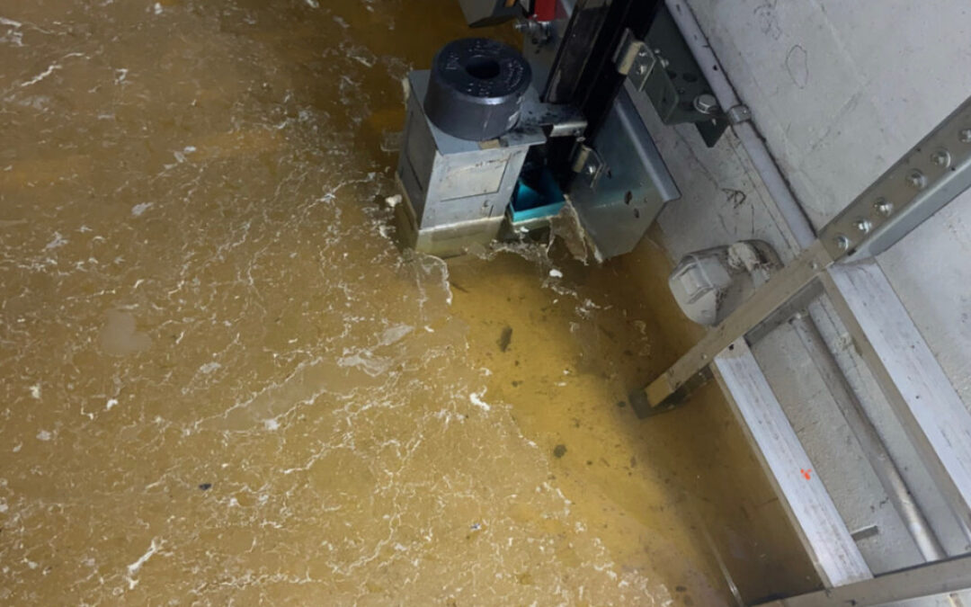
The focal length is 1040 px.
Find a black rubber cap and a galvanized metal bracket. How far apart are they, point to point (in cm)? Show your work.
Black rubber cap: at (476, 88), depth ≈ 135.7 cm
Galvanized metal bracket: at (634, 59), depth ≈ 142.7 cm
Difference across the image ≈ 22.3 cm
Depth difference = 142.7 − 135.7 = 7.0 cm
Straight-line distance = √(difference across the image² + depth difference²) = √(22.3² + 7.0²) = 23.4 cm
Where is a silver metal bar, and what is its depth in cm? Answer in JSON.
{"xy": [789, 468], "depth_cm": 131.7}
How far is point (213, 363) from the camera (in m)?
1.43
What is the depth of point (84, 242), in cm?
147.6
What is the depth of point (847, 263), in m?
1.22
